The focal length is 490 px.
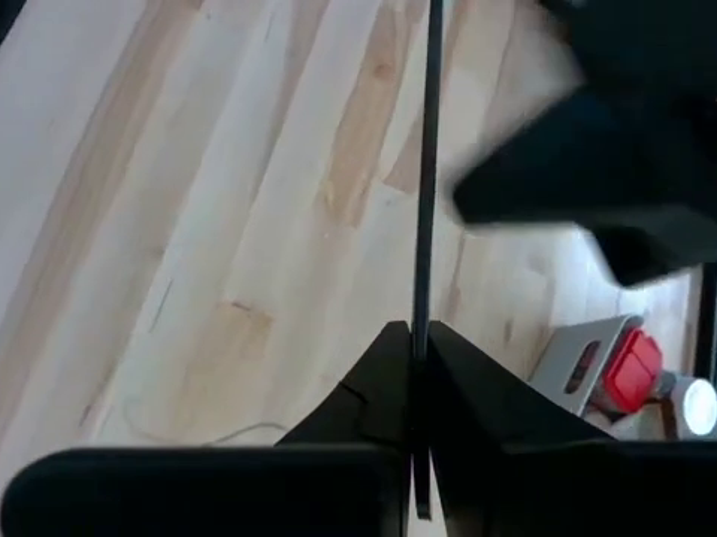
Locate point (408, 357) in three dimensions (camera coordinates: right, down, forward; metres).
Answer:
(0.009, 0.016, 0.086)

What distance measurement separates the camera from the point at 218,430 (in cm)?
34.7

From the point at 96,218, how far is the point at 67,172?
0.035 meters

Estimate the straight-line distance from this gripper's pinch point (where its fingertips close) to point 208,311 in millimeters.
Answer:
275

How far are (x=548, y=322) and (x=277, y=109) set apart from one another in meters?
0.325

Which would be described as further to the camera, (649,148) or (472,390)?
(649,148)

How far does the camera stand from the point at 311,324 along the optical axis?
383 millimetres

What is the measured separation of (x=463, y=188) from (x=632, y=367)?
14.70 inches

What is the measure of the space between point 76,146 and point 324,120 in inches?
7.27

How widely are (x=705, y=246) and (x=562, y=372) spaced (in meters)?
0.331

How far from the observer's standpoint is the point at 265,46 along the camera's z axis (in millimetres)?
398

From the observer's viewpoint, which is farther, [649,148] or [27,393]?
[27,393]

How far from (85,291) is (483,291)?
322 millimetres

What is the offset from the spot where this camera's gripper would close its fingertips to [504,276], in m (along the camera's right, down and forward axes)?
(0.126, -0.010, 0.355)

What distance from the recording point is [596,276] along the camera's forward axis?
1.681ft

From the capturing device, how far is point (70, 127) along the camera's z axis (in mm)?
335

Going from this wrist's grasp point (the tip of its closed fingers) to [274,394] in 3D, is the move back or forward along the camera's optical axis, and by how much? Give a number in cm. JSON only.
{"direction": "forward", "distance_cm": 25.7}

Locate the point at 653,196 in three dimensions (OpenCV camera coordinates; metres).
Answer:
(0.068, -0.017, 0.108)

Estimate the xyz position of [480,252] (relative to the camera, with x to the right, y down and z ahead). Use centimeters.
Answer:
(11.5, -1.5, 45.6)

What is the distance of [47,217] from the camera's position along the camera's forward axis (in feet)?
1.061

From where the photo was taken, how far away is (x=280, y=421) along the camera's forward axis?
0.365 metres

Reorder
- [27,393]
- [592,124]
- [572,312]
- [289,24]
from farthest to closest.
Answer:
[572,312]
[289,24]
[27,393]
[592,124]

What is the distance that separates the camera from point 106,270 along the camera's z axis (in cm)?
33.3

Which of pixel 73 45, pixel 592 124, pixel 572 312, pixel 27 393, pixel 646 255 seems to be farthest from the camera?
pixel 572 312

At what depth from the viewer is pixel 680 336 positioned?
1.816ft

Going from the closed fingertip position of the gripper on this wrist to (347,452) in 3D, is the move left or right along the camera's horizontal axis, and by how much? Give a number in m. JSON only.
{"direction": "left", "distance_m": 0.016}

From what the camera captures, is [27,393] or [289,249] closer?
[27,393]
